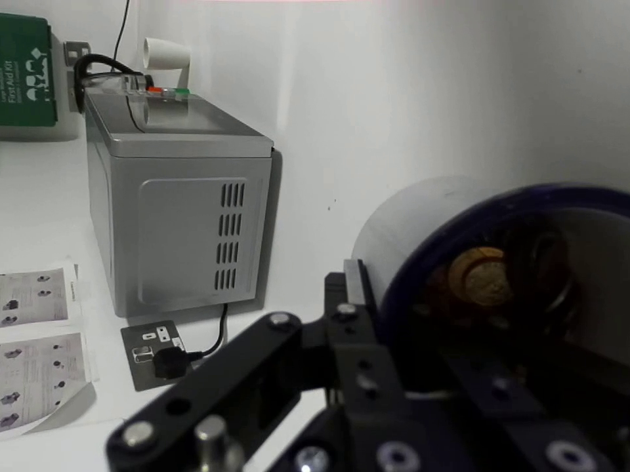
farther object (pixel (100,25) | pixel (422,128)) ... pixel (100,25)
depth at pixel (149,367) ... 63.5 cm
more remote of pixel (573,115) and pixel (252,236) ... pixel (252,236)
